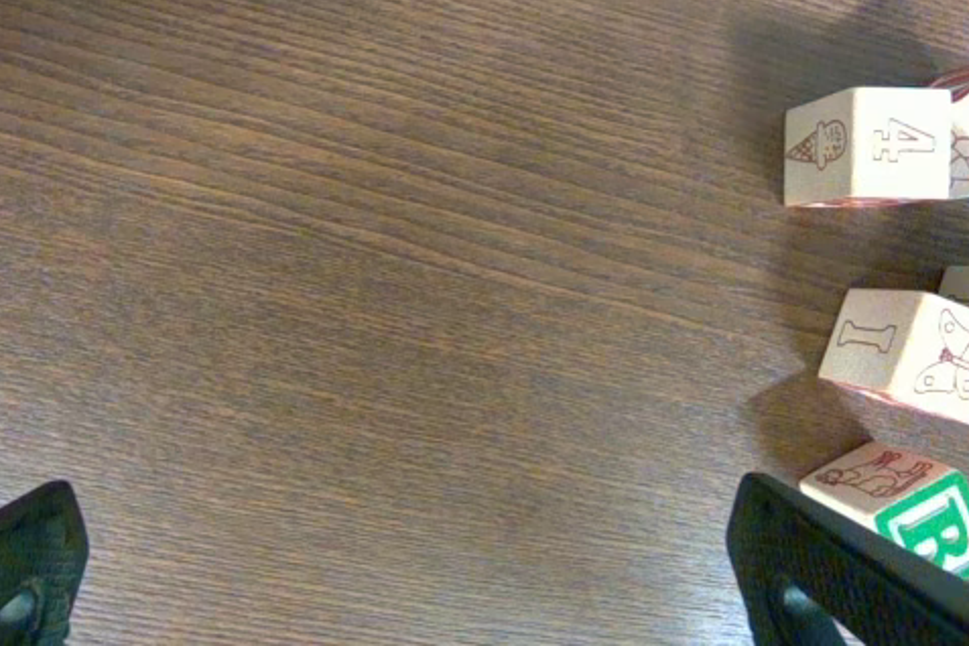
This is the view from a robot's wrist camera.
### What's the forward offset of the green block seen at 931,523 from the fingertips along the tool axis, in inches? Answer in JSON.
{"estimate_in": 2.5}

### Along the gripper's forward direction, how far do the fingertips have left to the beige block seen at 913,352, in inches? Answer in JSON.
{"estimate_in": 3.3}

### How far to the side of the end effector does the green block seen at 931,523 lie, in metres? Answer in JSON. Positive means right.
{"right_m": 0.145}

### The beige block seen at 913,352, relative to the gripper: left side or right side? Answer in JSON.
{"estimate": "right"}

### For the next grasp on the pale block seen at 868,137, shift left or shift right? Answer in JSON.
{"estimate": "right"}

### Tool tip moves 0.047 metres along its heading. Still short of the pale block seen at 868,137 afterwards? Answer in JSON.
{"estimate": true}

